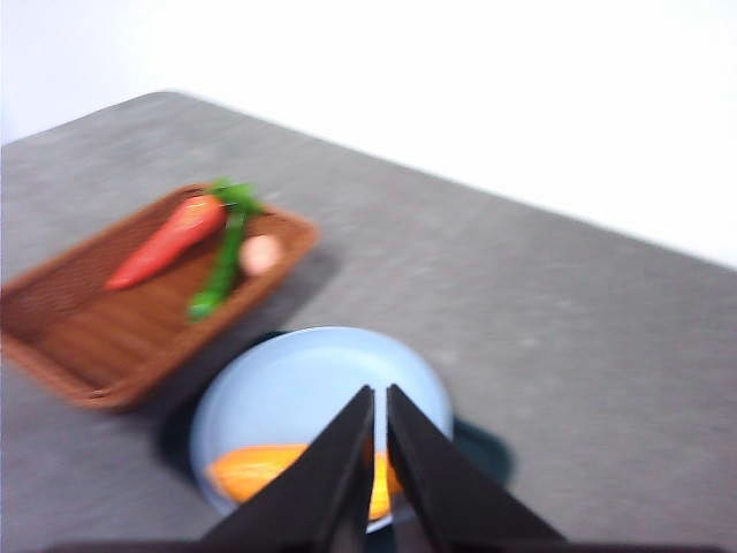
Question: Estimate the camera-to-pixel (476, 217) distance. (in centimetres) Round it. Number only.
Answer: 73

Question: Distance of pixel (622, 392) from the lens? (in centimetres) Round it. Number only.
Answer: 50

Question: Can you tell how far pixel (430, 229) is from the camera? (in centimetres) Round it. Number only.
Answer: 69

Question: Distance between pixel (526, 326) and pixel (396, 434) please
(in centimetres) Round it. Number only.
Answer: 49

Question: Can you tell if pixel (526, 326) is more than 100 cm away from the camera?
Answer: No.

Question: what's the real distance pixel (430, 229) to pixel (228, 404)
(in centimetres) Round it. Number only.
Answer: 36

